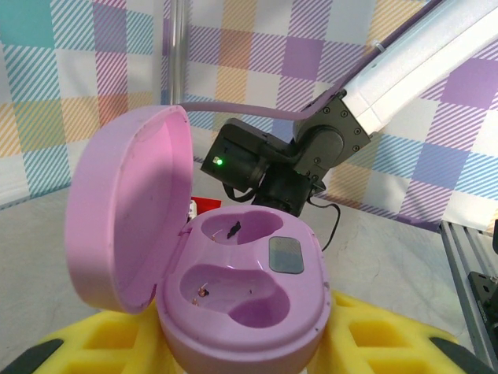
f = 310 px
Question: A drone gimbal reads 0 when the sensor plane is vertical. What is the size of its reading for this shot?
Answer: Around 23 deg.

